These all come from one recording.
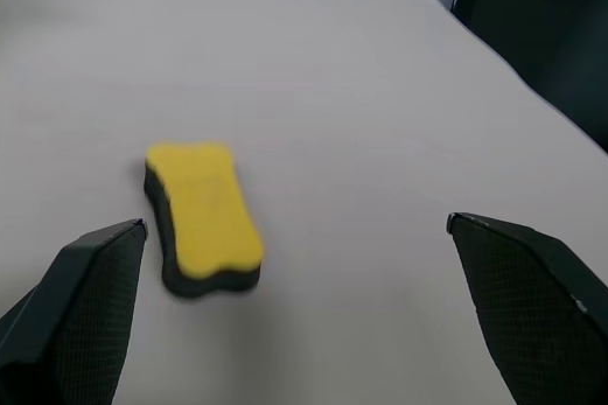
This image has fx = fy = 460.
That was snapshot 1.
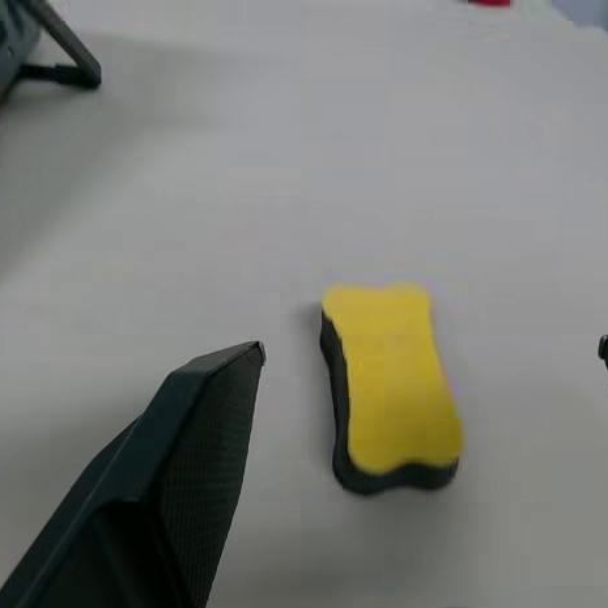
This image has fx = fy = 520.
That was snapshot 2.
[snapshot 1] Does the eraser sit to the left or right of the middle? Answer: Left
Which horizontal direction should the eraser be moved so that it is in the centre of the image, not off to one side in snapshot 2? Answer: Left
